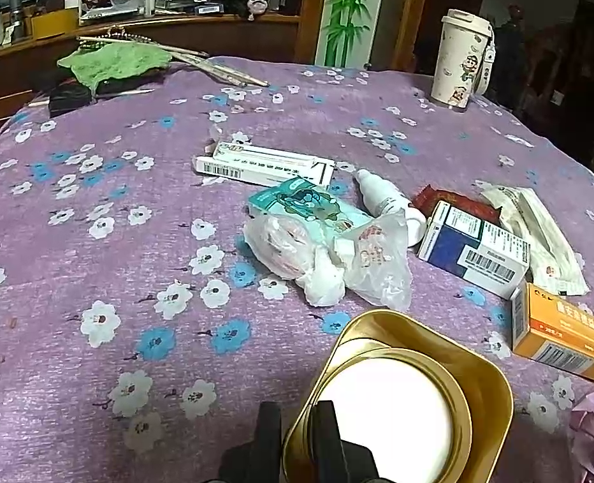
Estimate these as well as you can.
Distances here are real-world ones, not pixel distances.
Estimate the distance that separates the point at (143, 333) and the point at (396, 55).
96.1 cm
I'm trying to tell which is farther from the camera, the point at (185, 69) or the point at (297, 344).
The point at (185, 69)
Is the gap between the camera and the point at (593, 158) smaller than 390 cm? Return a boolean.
True
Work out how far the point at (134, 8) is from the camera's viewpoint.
69.8 cm
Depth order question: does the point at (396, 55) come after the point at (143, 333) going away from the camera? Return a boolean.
True
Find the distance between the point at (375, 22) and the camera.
96.8 cm
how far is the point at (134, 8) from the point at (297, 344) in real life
83.8 cm
